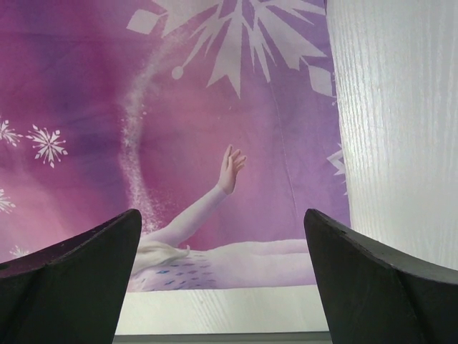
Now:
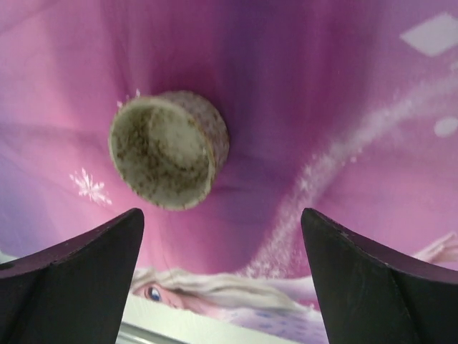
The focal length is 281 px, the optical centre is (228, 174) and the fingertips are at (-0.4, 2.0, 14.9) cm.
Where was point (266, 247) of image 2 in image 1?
[133, 204]
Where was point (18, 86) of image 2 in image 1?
out of view
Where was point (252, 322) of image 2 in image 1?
[159, 282]
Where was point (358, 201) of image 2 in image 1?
[164, 142]
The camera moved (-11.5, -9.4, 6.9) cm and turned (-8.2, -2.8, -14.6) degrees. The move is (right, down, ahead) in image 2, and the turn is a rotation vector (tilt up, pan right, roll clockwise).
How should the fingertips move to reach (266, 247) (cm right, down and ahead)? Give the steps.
Match in image 1: (133, 204)
Lens distortion: small
With the camera's turn undone = (133, 204) rotated by (8.2, 2.8, 14.6) degrees = (149, 141)
Shift in x = 149 - 266 = -117 px
Pixels from centre = 149 - 228 = -79 px
Depth = (focal length * move right - pixels from centre * move ahead) / shift = (281 * (-11.5) - (-79) * 6.9) / (-117) = (-3231.5 - (-545.1)) / (-117) = -2686.4 / (-117) = 23.0 cm
Right of the camera = (x - centre x) * depth / focal length = (266 - 228) * 23.0 / 281 = 3.1 cm
Down from the camera = (y - centre y) * depth / focal length = (247 - 174) * 23.0 / 281 = 6.0 cm
Offset = (right, down, depth) - fingertips = (3.1, 6.0, 23.0) - (-0.4, 2.0, 14.9) = (3.5, 4.0, 8.1) cm
Between the fingers? no
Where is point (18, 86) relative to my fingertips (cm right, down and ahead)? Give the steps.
Match in image 1: out of view, so can't triangulate
Depth ≈ 22.2 cm
Right of the camera ≈ -16.8 cm
Down from the camera ≈ -7.0 cm
Offset = (right, down, depth) - fingertips = (-16.8, -7.0, 22.2) - (-0.4, 2.0, 14.9) = (-16.4, -9.0, 7.3) cm
Between the fingers? no
